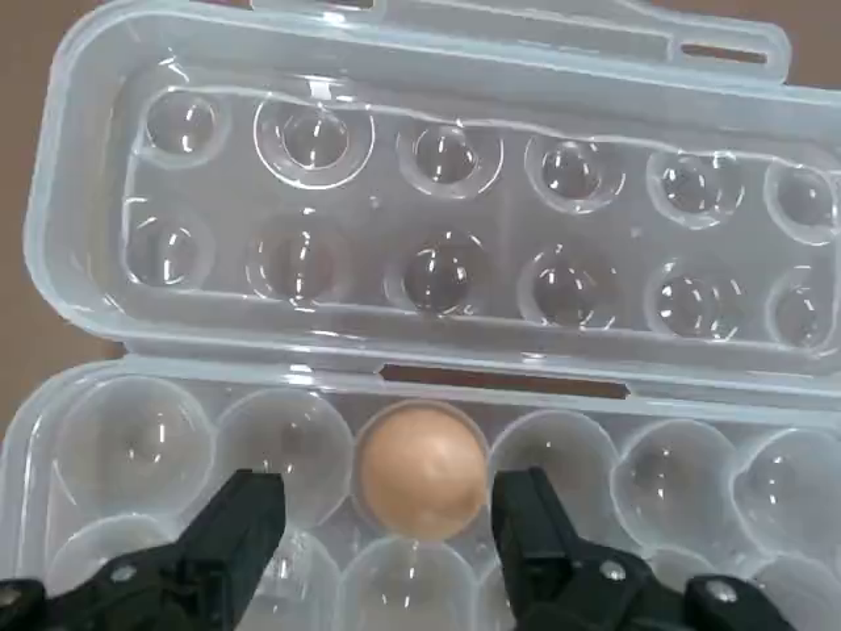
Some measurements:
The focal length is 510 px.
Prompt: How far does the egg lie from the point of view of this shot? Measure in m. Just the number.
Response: 0.161

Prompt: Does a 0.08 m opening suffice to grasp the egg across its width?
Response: Yes

